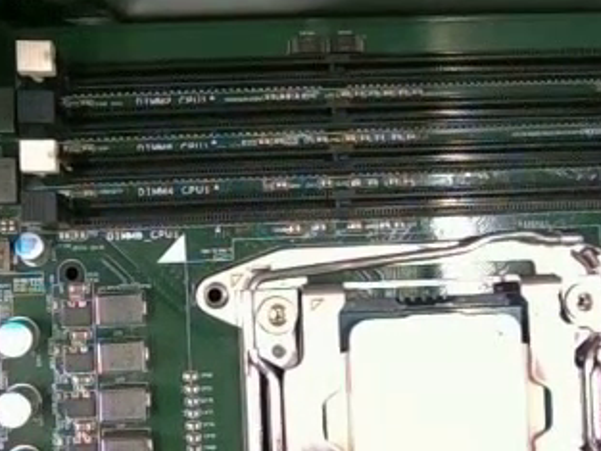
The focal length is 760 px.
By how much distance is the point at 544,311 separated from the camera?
0.575 ft

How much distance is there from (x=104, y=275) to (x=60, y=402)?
0.030m

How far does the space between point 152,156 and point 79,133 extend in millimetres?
17

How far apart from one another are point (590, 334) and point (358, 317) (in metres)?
0.053

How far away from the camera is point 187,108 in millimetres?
171

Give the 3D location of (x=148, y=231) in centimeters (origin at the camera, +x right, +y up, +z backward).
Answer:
(-3.4, -0.1, -16.8)

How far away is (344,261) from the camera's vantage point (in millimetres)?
173

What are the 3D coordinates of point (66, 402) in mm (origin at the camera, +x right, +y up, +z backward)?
(-52, -39, -161)

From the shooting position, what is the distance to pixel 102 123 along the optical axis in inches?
6.57

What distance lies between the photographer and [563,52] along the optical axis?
0.186 metres

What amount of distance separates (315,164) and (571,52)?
0.212ft

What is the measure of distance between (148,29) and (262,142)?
0.119ft

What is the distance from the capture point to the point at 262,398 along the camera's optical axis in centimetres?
16.6

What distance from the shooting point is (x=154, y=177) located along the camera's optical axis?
0.553ft

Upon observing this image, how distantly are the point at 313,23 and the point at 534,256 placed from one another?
7.3 centimetres

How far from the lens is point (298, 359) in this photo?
0.546 feet

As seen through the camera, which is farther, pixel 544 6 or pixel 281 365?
pixel 544 6

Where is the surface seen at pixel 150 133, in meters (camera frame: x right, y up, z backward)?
(-0.034, 0.021, -0.169)

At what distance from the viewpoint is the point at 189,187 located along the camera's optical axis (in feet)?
0.558

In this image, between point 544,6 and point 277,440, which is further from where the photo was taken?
point 544,6
